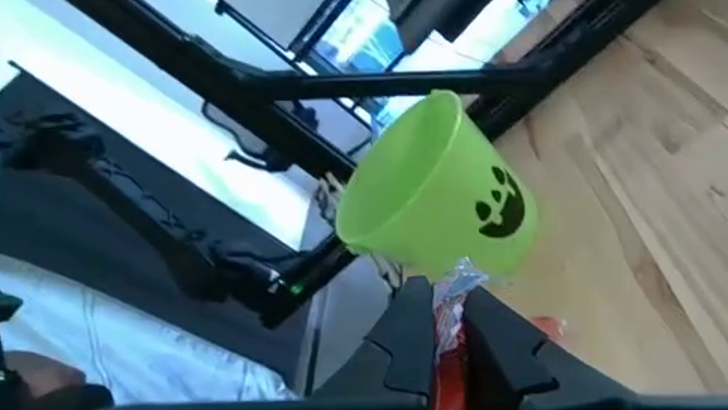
Ranking the small red sweet at (451, 326) and the spot at (20, 78) by depth, the farther comes out as the spot at (20, 78).
Depth-wise, of the spot at (74, 72) and the spot at (353, 235), the nearer is the spot at (353, 235).
Comparing how far the spot at (50, 269) and the spot at (210, 167) are from the camera, the nearer is the spot at (50, 269).
Relative to the camera, the spot at (92, 57) sits at a depth of 302 cm.
